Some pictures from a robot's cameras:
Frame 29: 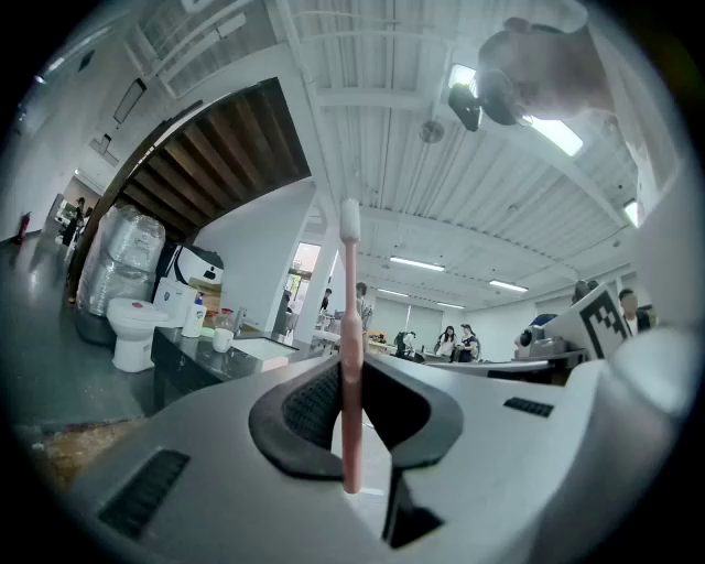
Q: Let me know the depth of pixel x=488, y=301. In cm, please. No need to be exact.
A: Approx. 439 cm.
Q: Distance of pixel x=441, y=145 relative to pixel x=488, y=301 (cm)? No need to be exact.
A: Approx. 510 cm.
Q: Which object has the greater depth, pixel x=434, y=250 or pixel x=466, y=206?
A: Pixel x=434, y=250.
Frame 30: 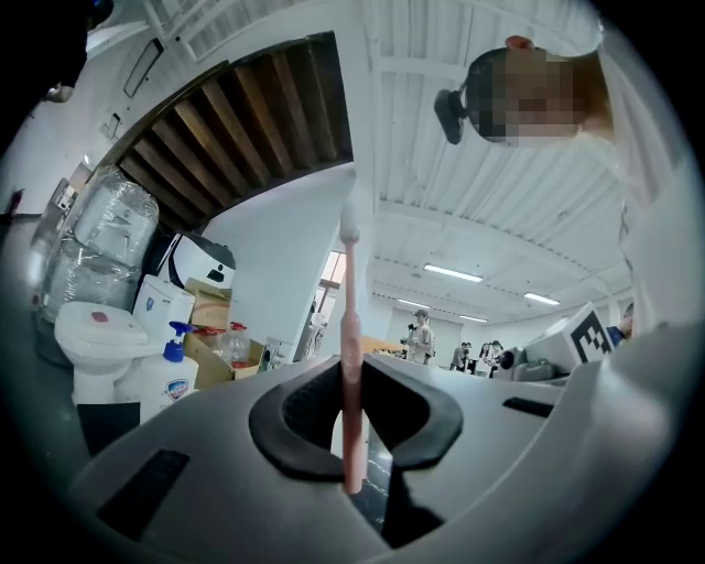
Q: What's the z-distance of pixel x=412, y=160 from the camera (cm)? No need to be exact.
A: Approx. 148 cm.
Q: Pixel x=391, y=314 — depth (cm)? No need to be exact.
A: Approx. 527 cm.
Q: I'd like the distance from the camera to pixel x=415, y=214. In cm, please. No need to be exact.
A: Approx. 206 cm.
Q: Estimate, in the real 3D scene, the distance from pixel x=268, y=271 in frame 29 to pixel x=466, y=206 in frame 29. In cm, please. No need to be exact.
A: Approx. 266 cm.
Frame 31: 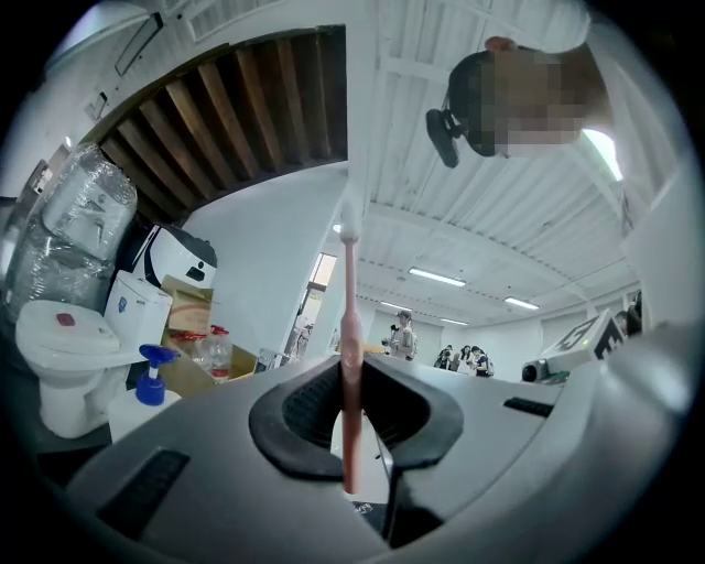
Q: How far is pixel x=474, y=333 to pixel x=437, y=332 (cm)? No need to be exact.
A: Approx. 140 cm.
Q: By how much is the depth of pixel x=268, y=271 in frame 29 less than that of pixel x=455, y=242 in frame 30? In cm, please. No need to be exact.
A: 77 cm.
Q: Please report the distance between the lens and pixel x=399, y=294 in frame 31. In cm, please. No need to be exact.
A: Approx. 461 cm.
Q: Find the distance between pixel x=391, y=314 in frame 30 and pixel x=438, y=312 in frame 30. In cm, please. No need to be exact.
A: Approx. 148 cm.
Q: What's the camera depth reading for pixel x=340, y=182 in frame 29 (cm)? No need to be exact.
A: Approx. 211 cm.
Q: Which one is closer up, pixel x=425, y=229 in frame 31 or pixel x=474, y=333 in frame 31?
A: Pixel x=425, y=229 in frame 31.
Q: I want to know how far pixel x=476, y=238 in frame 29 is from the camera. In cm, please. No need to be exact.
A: Approx. 226 cm.
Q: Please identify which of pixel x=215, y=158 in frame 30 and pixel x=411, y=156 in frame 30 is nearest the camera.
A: Pixel x=215, y=158 in frame 30.
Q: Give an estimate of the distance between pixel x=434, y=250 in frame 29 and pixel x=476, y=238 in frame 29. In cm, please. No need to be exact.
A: Approx. 97 cm.
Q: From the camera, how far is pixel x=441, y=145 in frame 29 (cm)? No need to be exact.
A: Approx. 128 cm.
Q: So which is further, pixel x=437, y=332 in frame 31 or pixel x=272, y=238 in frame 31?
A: Pixel x=437, y=332 in frame 31.
